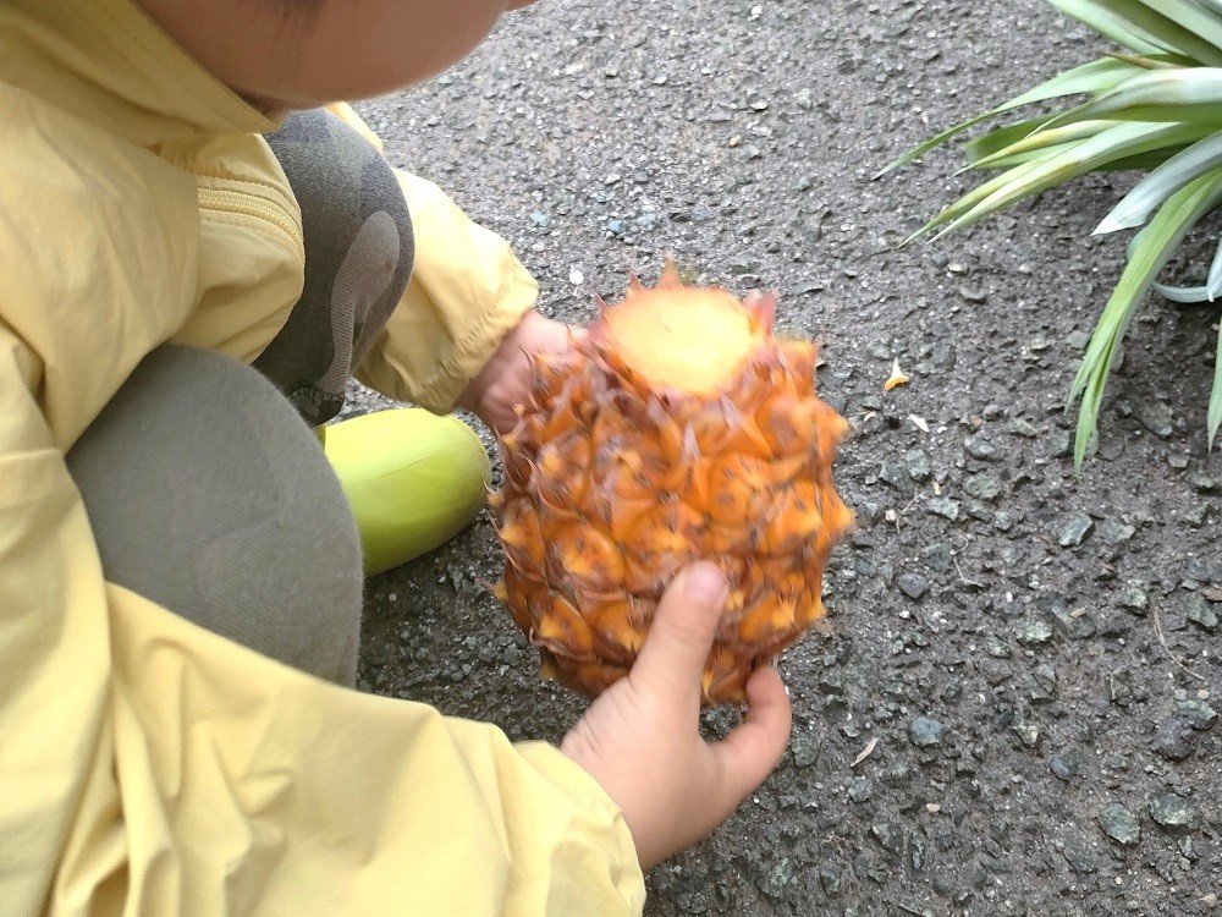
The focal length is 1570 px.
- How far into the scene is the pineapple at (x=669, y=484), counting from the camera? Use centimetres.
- 41.6 centimetres
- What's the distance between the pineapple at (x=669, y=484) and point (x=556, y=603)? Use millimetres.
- 53 millimetres
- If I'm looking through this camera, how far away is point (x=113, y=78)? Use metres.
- 0.383 metres
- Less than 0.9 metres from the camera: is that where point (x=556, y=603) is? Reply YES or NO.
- YES
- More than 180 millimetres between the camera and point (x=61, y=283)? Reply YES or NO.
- YES
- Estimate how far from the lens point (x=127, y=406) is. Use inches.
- 16.1 inches
